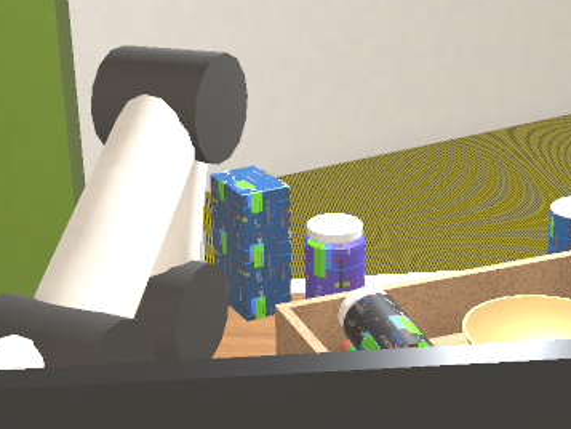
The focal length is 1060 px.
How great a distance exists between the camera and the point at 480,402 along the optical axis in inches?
21.85

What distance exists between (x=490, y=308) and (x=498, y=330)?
0.026 m

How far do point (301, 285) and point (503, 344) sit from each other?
0.817 metres

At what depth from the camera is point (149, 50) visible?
2.898 feet

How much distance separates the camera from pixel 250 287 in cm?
126.9

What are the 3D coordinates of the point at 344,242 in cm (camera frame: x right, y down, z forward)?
(7.0, 3.3, 126.9)

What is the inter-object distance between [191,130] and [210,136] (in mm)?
25

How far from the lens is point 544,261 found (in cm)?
125.3

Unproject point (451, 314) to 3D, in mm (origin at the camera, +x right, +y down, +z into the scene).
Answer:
(188, 113, 1230)

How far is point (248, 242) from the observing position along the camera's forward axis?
4.093ft

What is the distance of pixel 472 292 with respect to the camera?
1.230m

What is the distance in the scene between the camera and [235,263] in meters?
1.278

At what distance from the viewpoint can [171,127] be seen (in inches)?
32.76

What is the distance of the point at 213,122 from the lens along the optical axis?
2.833 ft

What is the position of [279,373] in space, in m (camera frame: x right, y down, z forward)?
(-0.003, 0.080, 0.539)
